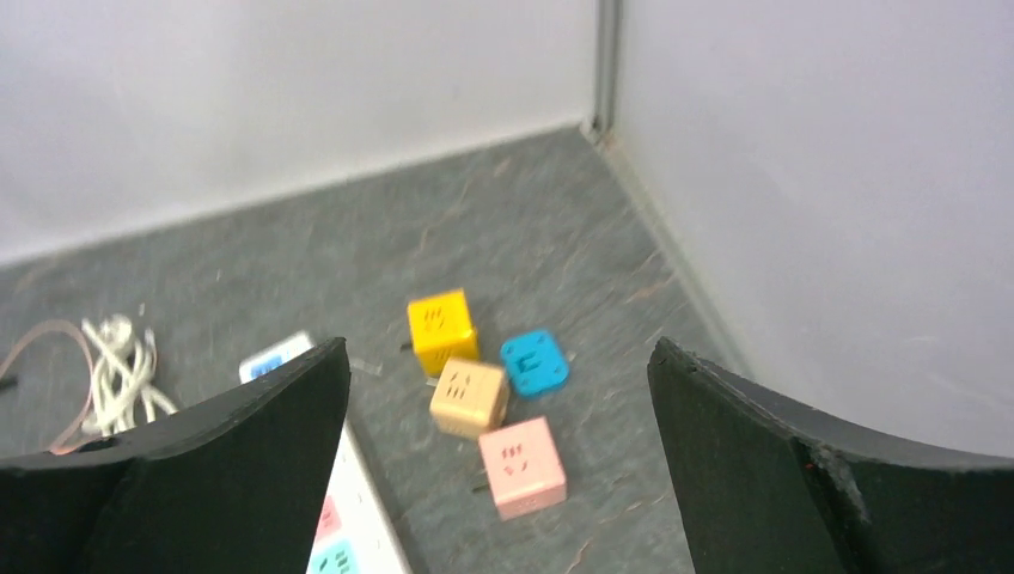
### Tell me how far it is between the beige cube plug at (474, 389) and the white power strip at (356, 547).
About 159 millimetres.

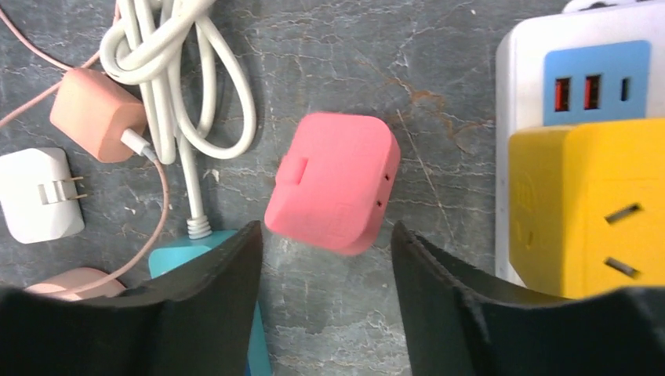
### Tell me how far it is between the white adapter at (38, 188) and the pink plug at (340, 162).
About 220 millimetres.

